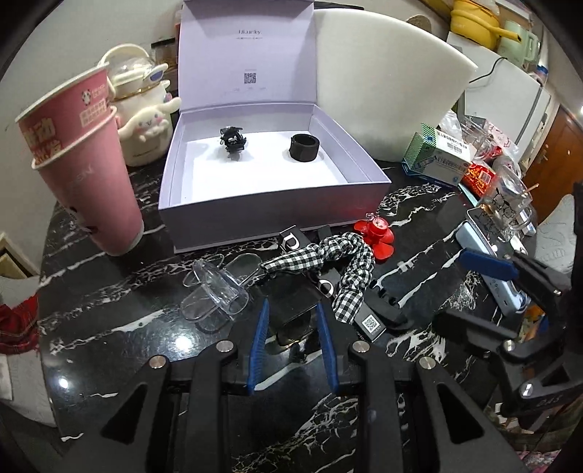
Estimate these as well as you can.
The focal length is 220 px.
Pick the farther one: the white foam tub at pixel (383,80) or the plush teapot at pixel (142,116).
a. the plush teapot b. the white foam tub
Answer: b
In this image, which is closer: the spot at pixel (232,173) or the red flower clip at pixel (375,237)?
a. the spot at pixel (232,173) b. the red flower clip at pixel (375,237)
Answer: b
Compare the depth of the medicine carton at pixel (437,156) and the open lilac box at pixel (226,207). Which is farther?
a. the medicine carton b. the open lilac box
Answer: a
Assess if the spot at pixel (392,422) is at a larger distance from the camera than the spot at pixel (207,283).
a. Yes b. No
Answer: b
